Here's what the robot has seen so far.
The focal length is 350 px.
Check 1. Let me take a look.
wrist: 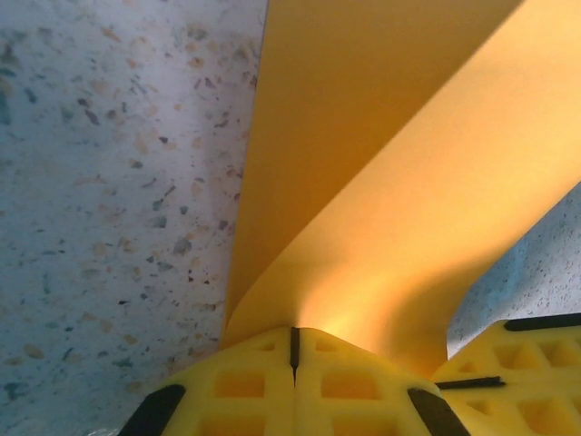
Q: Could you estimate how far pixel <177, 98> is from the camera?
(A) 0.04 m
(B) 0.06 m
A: B
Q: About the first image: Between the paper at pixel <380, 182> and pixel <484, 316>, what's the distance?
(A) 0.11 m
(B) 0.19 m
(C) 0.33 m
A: A
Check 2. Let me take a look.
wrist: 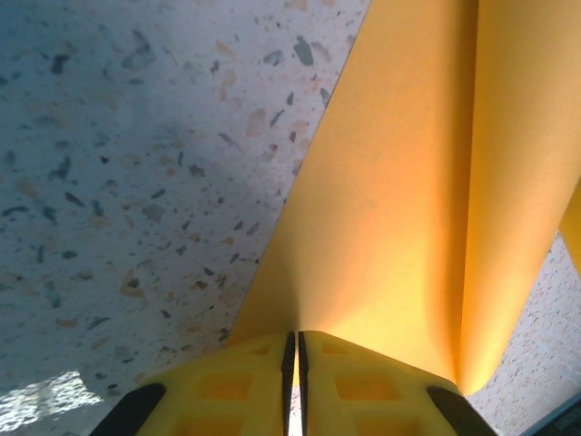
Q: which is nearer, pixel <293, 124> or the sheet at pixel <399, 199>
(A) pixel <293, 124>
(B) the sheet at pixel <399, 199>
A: A
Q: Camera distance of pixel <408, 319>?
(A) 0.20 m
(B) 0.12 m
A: B
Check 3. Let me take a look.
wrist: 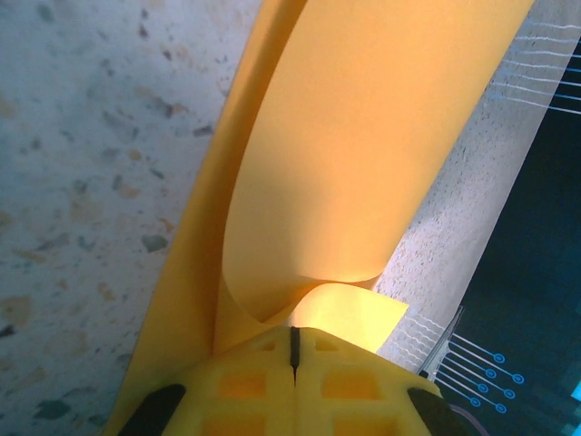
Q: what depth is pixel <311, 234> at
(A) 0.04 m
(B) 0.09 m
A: B
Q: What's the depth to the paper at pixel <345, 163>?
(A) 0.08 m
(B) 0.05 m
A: A
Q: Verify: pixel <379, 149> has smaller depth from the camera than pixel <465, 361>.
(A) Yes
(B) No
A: A
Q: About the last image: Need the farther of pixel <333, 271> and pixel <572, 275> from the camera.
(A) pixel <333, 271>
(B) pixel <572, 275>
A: B
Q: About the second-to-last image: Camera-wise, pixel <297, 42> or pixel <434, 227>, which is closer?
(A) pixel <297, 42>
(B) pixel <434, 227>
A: A
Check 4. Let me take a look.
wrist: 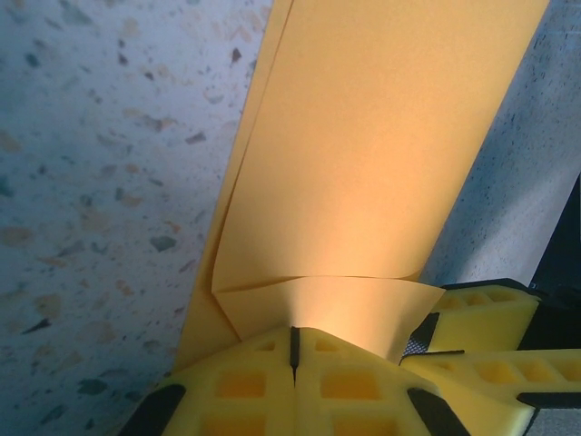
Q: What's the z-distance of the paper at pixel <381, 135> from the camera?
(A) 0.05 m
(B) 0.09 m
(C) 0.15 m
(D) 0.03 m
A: B
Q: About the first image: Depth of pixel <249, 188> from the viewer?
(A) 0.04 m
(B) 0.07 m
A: B
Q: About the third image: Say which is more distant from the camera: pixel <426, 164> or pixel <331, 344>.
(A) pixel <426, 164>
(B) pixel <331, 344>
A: A
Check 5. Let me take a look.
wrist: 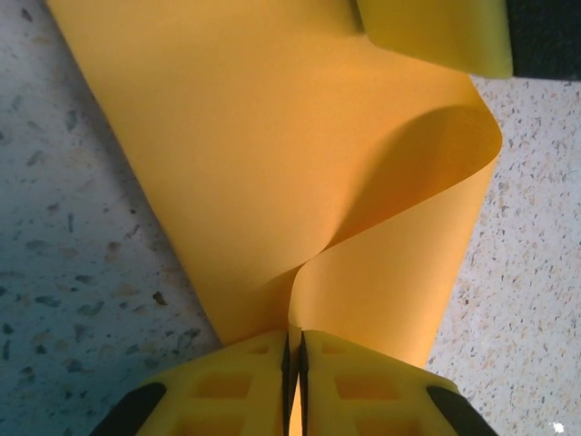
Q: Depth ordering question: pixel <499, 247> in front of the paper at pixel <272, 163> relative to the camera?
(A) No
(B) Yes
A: A
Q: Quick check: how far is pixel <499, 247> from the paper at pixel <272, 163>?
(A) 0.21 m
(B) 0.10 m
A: B
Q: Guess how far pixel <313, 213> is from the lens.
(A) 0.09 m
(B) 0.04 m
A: A
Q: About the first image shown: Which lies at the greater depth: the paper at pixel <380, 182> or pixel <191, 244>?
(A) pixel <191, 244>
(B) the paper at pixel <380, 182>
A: B
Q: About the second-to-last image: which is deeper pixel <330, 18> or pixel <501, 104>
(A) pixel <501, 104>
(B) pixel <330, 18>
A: A
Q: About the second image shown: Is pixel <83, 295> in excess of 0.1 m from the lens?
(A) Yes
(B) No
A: B
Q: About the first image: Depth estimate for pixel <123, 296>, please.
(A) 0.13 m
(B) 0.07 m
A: B
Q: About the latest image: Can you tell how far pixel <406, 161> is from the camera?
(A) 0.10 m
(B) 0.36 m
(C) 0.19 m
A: A
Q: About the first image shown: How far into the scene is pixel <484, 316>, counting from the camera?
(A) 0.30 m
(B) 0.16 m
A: B
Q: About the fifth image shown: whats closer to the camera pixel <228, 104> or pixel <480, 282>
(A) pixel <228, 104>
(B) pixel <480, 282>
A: A
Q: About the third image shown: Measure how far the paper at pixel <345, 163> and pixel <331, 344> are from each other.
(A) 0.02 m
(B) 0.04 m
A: B
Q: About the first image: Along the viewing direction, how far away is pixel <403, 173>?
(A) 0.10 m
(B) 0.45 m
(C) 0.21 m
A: A
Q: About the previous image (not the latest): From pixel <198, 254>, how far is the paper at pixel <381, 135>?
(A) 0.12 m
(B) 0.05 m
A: B
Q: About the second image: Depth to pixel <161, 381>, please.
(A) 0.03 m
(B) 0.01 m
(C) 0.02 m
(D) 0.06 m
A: D
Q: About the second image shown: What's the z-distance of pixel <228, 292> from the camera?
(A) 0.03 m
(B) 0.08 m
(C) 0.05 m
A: B
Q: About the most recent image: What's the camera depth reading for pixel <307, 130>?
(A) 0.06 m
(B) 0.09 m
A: B
